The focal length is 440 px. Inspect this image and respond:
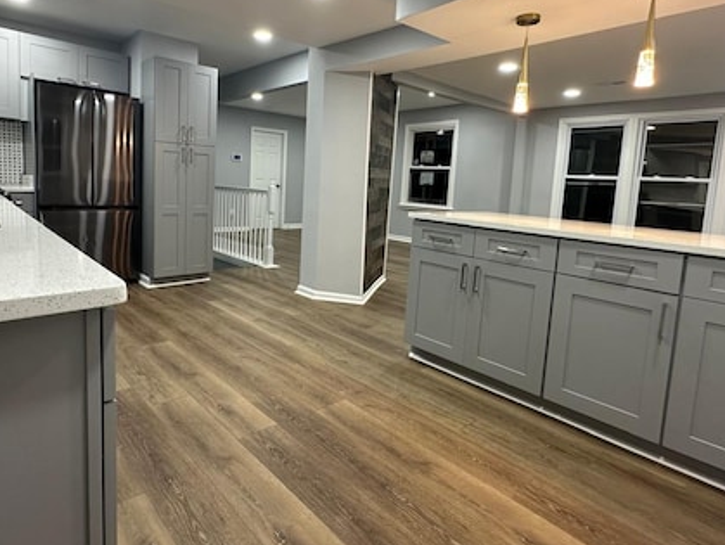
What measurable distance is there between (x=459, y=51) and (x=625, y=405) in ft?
7.98

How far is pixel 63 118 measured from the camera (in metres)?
3.47

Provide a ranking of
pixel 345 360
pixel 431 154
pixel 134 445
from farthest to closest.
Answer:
1. pixel 431 154
2. pixel 345 360
3. pixel 134 445

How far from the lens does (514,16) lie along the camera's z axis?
2400mm

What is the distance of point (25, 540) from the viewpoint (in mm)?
817

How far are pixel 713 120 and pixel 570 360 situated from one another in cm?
498

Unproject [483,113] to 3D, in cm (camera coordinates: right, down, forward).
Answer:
(192, -262, 700)

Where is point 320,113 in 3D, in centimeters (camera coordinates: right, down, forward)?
(-40, -150, 389)

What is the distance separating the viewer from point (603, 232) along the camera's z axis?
222 centimetres

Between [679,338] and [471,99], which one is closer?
[679,338]

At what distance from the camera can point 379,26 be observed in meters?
3.22

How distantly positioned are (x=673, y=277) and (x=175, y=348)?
2.75 metres

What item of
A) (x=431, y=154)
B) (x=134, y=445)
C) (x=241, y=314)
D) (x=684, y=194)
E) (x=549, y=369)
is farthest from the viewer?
(x=431, y=154)

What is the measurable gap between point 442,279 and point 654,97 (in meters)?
4.90

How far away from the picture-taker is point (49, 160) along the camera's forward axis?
3.48m

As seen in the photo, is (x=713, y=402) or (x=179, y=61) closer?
(x=713, y=402)

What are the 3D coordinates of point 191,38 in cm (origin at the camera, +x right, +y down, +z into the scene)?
(-176, -239, 406)

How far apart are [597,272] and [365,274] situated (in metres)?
2.47

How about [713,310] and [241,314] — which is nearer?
[713,310]

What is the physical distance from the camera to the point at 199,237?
14.6 feet

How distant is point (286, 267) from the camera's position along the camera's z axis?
5.52 m

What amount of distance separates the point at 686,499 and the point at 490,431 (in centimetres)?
74

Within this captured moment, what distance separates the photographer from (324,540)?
5.03ft
